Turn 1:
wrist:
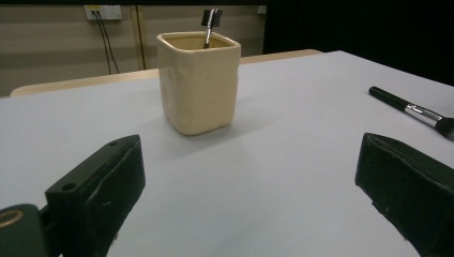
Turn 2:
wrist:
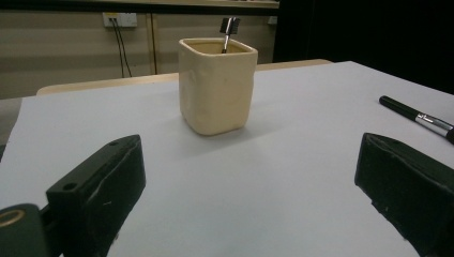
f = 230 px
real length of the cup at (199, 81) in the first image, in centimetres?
13.4 centimeters

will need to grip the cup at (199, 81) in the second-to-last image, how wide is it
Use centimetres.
9.3 centimeters

